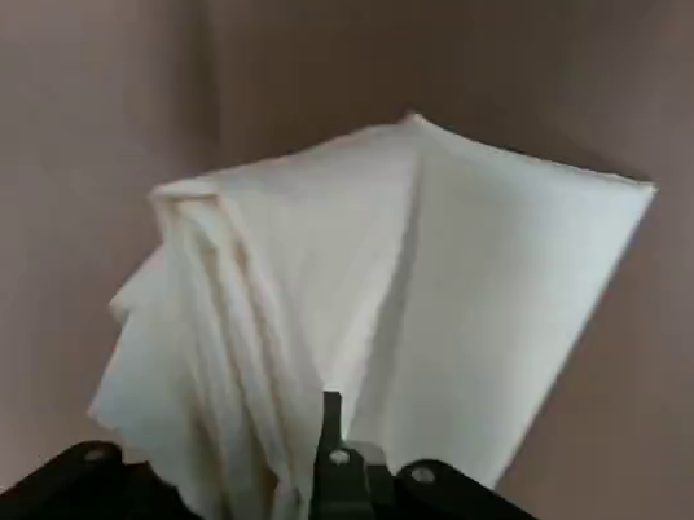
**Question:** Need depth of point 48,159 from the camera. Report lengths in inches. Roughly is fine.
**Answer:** 10 in

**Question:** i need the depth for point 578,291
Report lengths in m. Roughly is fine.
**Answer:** 0.27 m

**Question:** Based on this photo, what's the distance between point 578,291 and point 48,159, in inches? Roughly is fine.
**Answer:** 11 in

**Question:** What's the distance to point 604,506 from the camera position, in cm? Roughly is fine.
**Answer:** 42 cm

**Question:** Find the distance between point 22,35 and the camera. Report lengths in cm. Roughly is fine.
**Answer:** 22 cm

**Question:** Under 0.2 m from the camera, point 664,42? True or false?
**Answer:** false

